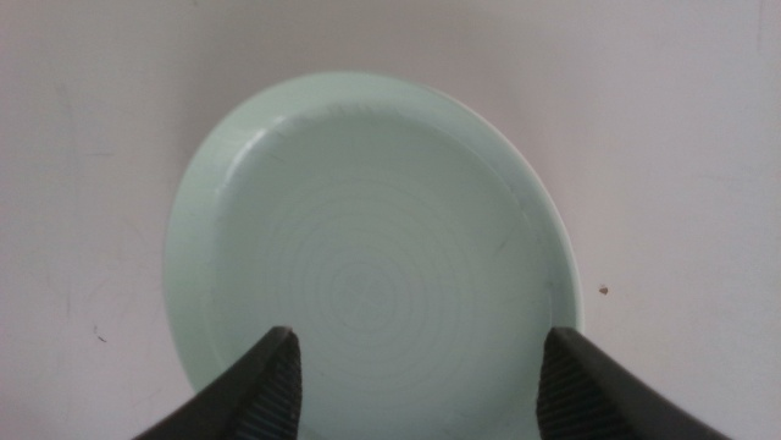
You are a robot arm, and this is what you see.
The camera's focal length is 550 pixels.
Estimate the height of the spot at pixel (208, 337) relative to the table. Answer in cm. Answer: 2.4 centimeters.
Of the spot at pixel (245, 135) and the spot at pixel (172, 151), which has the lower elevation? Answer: The spot at pixel (172, 151).
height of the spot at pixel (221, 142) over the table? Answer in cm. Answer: 2.7 centimeters.
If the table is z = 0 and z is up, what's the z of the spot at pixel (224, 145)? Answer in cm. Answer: 2.6 centimeters.
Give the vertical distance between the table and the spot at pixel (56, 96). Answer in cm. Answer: 0.0 centimeters.
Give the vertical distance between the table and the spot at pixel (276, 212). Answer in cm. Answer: 1.5 centimeters.
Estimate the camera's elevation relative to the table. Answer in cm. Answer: 22.9 centimeters.
